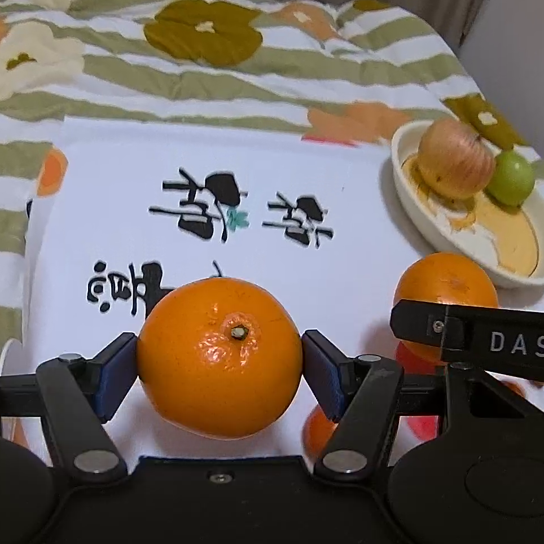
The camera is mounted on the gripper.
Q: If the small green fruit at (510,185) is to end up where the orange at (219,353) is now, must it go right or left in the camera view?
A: left
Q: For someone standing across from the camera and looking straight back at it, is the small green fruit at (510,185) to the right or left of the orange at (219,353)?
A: left
